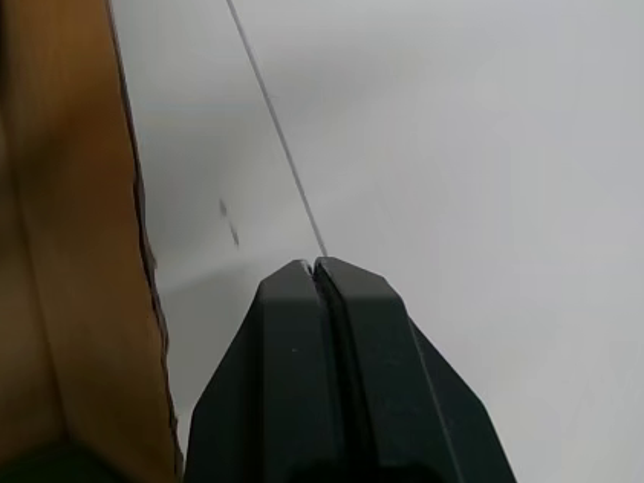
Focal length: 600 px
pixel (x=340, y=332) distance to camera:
2.9 inches
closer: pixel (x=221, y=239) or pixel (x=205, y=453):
Pixel (x=205, y=453)
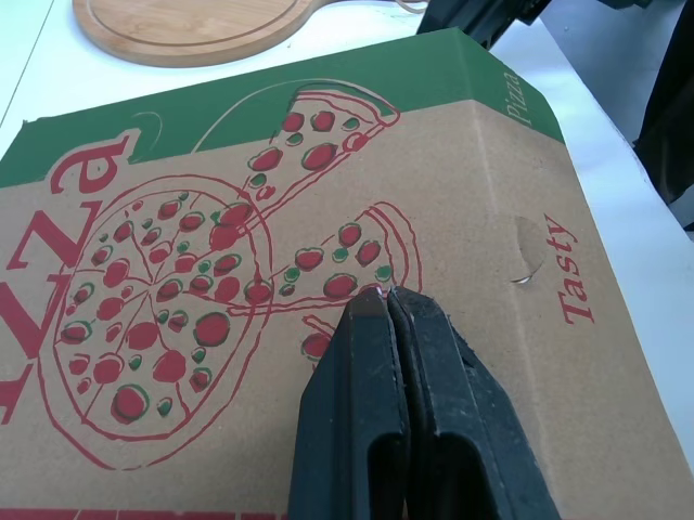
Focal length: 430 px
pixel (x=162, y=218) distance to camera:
5.8 inches
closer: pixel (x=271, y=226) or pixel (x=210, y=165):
Pixel (x=271, y=226)
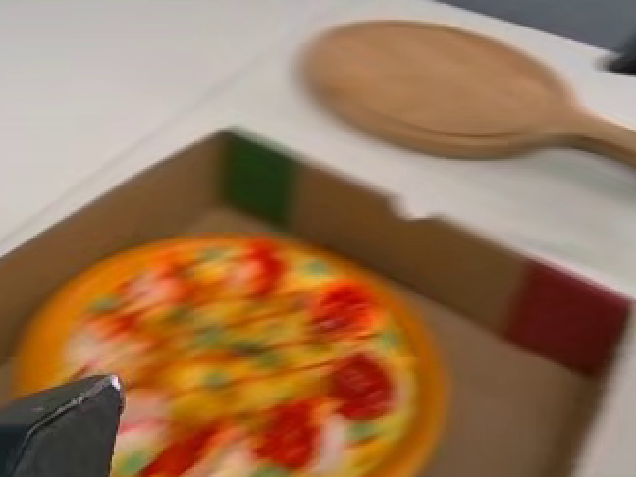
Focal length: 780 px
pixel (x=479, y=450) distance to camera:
11.8 inches
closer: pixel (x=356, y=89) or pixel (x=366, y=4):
Pixel (x=356, y=89)
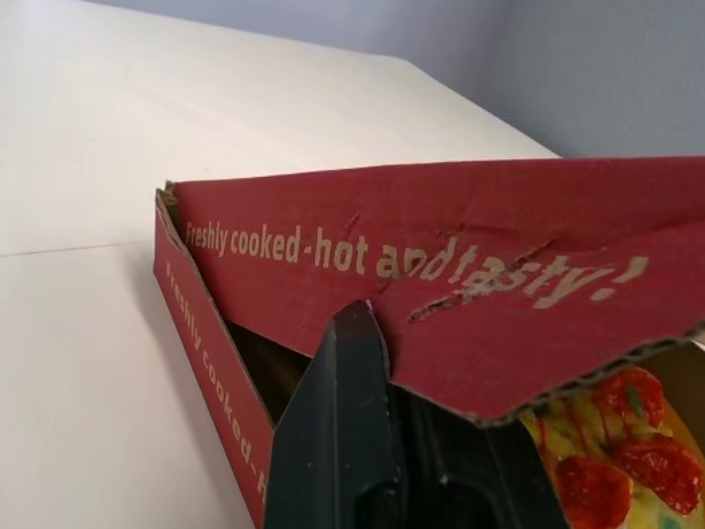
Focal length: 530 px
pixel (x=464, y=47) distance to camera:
35.1 inches
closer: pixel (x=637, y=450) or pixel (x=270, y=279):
Pixel (x=270, y=279)
